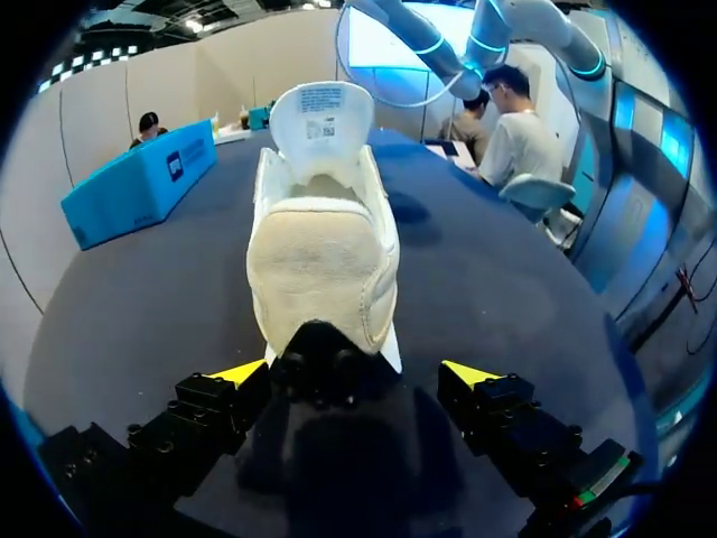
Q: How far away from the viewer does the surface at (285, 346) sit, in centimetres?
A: That's 9 cm.
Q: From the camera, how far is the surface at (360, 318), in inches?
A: It's 4 in away.
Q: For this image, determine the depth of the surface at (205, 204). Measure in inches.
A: It's about 13 in away.
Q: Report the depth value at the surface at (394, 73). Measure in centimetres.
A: It's 145 cm away.
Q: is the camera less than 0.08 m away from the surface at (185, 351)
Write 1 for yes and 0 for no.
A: 0
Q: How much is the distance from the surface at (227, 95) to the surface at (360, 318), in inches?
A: Somewhere around 106 in.
